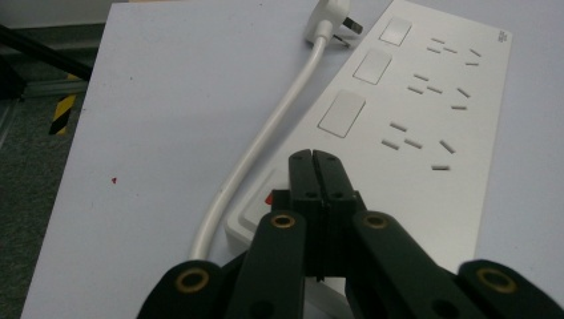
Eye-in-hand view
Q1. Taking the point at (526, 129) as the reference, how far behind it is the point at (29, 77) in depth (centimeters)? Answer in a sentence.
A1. The gap is 92.4 cm.

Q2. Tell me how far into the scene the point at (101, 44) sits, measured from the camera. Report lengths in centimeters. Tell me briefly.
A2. 20.6 cm or so.

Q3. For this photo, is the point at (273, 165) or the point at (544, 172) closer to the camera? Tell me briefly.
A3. Should be the point at (273, 165).

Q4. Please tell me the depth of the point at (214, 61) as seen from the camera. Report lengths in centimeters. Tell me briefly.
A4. 20.1 cm, roughly.

